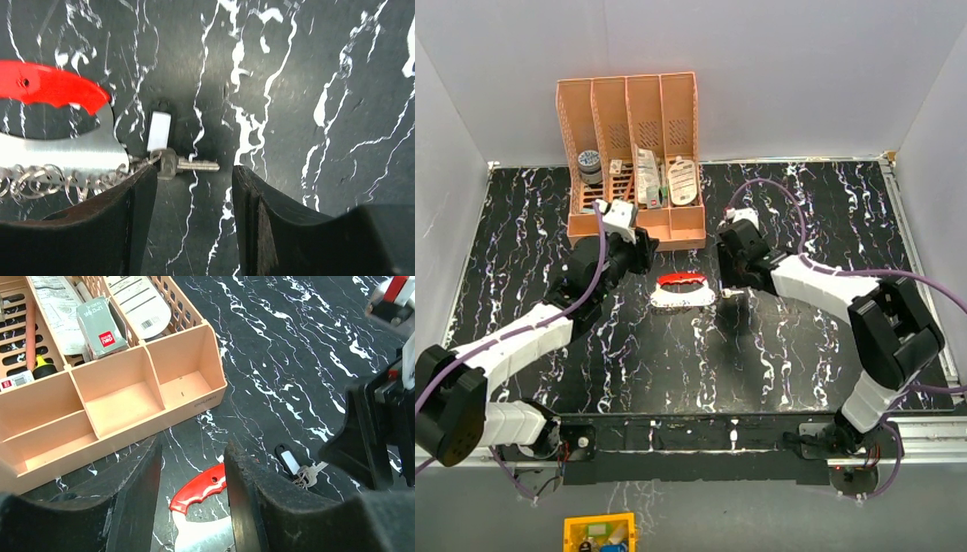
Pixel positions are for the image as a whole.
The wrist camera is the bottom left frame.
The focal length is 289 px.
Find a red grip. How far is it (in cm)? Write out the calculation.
Pixel: (199, 489)
Opposite edges: (192, 479), (204, 499)
Size in the image = √((204 - 192)² + (499 - 479)²) = 23 px
Physical size ≈ 2.6 cm
Distance from the camera = focal length × physical size / size in the image = 289 × 2.6 / 23 = 32.7 cm
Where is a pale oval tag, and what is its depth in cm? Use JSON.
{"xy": [136, 296], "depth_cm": 41.4}
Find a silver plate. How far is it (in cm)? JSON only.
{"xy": [204, 539], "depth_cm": 29.9}
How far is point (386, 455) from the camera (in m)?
0.23
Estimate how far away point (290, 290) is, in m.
0.53
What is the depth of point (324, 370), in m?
0.44
